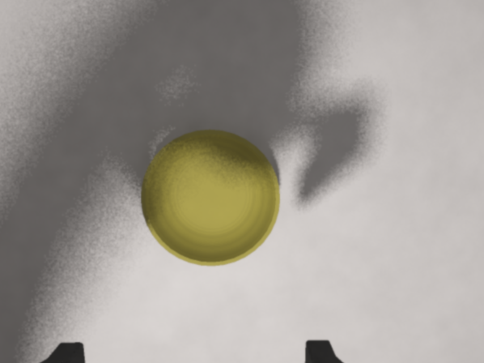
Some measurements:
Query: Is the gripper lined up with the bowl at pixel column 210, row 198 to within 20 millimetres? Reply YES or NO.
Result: NO
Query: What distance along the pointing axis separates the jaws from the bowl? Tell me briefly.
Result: 124 millimetres ahead.
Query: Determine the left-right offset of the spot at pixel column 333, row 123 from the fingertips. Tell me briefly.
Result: Around 87 millimetres right.
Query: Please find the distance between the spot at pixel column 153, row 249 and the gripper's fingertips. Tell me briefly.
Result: Approximately 135 millimetres.
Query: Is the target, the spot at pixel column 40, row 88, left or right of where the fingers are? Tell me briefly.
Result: Left, I think.
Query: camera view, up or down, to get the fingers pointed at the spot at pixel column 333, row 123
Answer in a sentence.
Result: It's up.
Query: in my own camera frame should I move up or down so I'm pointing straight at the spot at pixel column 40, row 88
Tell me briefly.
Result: Up, as the camera sees it.
